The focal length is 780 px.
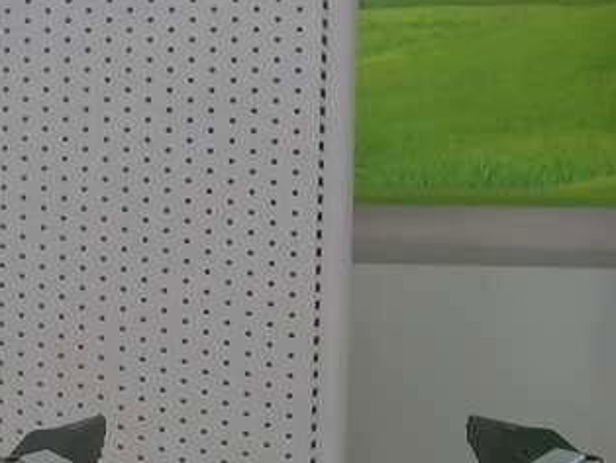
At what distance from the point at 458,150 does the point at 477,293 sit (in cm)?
20.5

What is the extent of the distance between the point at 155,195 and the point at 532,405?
72.7cm

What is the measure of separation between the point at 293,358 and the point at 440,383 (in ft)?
1.866

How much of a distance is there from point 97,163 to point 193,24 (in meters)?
0.133

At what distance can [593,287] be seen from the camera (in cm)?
111.1

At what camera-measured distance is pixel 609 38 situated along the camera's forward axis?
1.110 m

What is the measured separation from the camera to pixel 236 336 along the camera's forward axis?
60.2 cm

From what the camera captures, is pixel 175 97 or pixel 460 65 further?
pixel 460 65

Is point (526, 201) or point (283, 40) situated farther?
point (526, 201)

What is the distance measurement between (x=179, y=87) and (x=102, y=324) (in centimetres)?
19.8

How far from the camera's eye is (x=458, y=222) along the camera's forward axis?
1119 millimetres

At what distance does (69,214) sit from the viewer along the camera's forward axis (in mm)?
605

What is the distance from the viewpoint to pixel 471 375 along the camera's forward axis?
1.119 m

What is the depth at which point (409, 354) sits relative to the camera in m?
1.122

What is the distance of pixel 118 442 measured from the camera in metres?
0.602

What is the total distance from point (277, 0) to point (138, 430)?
0.356 metres

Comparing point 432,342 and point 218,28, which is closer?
point 218,28

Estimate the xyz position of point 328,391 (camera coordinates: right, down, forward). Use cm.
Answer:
(1.5, 12.7, 61.1)

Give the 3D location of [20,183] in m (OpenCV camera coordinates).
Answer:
(-0.231, -0.039, 0.606)

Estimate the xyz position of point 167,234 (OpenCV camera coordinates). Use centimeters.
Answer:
(-11.1, 0.3, 60.4)

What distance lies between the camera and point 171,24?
606 millimetres
